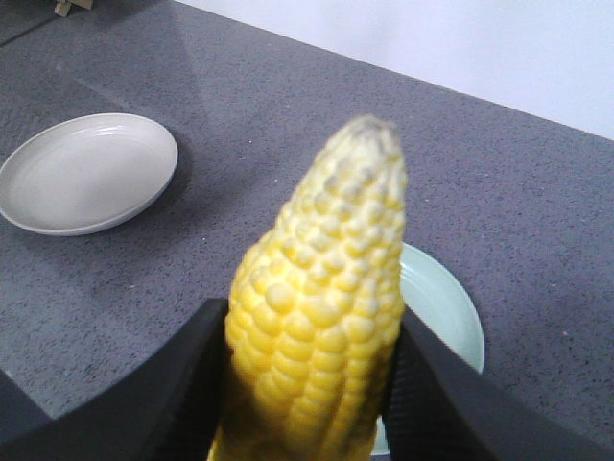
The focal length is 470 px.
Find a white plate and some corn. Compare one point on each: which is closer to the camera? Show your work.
White plate: pixel (88, 173), depth ~ 56.3 cm
Corn: pixel (314, 317), depth ~ 9.1 cm
Compare the depths: 9.1 < 56.3
Closer to the camera: corn
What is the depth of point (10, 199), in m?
0.52
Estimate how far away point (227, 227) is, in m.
0.51
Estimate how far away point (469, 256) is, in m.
0.47
